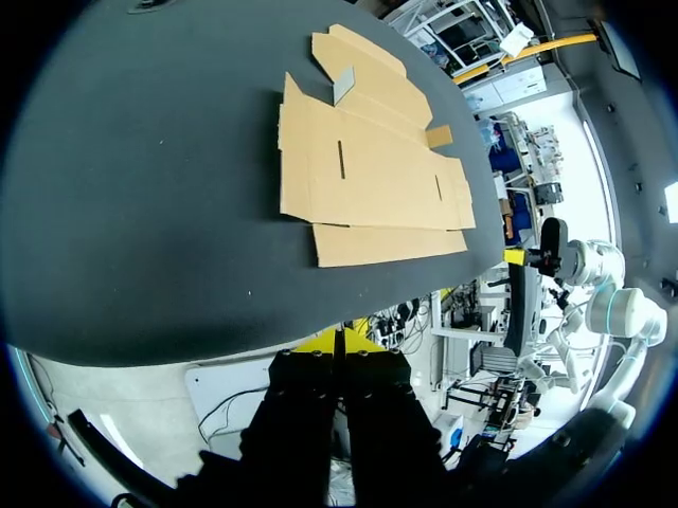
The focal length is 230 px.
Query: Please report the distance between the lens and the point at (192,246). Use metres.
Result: 0.130
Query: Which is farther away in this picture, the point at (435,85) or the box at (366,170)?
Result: point at (435,85)
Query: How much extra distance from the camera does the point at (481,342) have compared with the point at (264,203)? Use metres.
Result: 1.273
